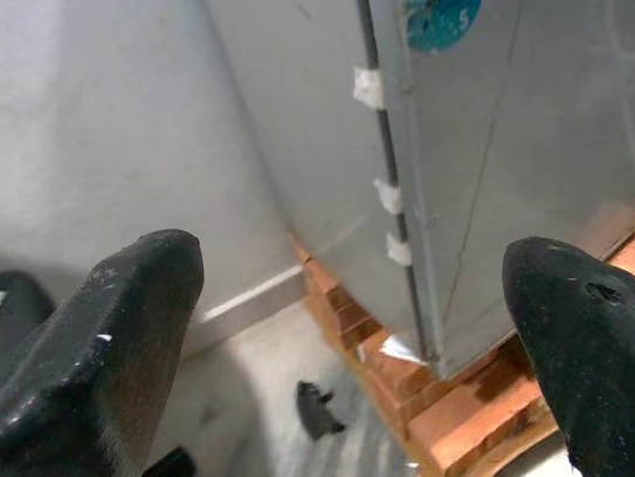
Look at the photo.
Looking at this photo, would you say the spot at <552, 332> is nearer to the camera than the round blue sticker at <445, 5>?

yes

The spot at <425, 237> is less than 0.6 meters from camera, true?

yes

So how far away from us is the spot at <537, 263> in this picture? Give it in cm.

9 centimeters

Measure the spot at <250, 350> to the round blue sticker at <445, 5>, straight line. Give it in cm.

85 centimeters

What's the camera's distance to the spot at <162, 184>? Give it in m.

0.86 meters

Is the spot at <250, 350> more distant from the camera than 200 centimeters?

no

